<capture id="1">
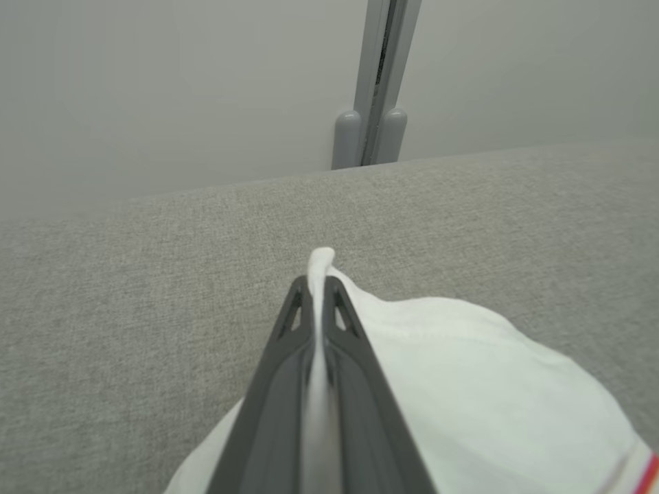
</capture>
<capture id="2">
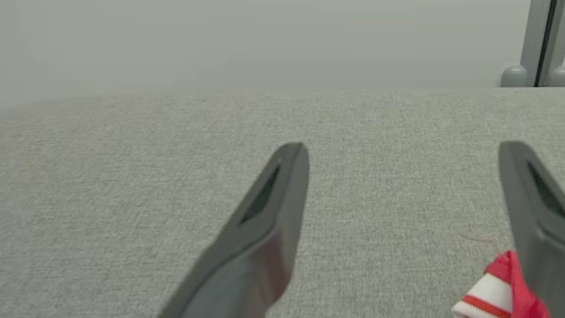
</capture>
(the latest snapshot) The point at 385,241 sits 23.9 centimeters from the camera.
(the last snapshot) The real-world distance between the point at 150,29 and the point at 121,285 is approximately 57.4 centimeters.
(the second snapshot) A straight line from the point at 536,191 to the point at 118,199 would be 25.9 centimeters long.
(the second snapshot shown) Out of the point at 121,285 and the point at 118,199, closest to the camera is the point at 121,285.
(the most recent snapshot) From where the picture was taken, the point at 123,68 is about 79.8 centimeters away.
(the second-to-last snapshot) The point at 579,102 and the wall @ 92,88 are 78.7 centimeters apart.
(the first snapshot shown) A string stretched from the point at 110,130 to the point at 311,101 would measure 27.1 centimeters.
